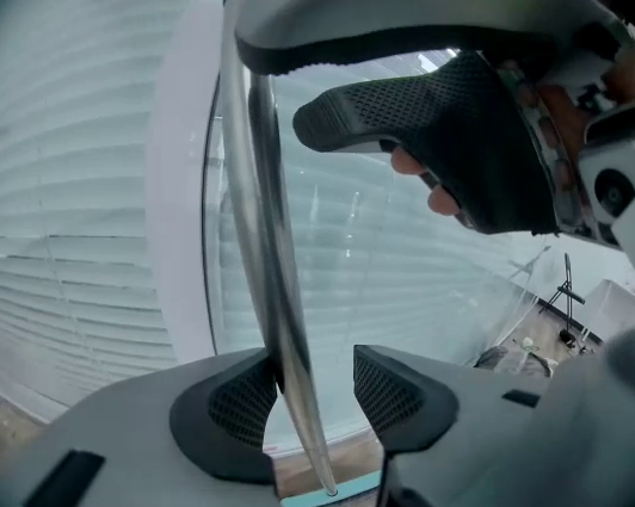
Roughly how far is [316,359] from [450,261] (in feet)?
0.835

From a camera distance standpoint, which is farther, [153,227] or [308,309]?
[308,309]

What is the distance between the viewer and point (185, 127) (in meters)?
0.070

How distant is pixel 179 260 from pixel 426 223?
25.1 centimetres

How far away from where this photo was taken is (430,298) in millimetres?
267

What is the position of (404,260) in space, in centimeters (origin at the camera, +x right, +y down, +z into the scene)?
(10.9, 0.9, 21.5)

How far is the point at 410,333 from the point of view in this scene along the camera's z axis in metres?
0.285

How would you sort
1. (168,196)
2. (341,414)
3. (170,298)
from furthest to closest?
(341,414) → (170,298) → (168,196)

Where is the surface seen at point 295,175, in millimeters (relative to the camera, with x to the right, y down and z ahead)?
(-18, -63, 139)

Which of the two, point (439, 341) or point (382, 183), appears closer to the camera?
point (382, 183)

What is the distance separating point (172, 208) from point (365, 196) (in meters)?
0.154

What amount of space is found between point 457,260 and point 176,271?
1.192 ft

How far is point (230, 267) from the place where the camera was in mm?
147

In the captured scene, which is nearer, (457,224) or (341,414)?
(457,224)

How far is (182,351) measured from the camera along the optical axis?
118 millimetres

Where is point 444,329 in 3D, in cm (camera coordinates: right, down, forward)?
(28.6, 16.9, 33.7)

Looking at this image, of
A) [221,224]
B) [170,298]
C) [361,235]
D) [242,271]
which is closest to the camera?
[170,298]

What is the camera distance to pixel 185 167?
0.079 metres

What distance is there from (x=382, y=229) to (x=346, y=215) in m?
0.048

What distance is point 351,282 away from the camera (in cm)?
19.8

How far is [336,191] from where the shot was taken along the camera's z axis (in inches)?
6.08

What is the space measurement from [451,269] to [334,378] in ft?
0.880

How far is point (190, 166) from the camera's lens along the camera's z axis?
3.15 inches
